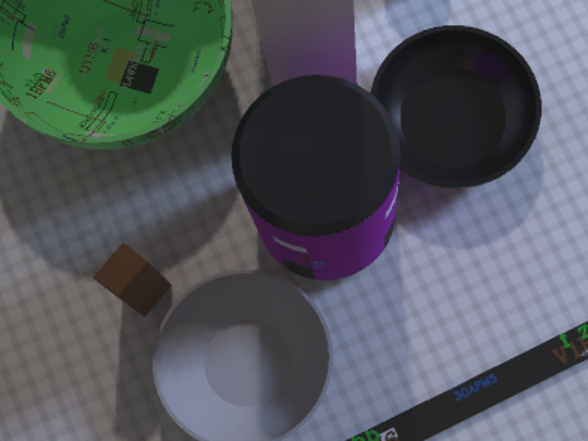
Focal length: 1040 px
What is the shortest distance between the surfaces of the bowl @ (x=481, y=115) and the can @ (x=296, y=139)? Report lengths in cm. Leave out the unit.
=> 0.4
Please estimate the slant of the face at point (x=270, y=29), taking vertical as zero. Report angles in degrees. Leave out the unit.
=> 0
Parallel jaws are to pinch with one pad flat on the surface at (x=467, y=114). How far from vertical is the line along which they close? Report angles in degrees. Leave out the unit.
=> 0
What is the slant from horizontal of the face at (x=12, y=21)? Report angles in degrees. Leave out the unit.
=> 62
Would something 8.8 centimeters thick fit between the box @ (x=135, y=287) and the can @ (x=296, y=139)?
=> nope
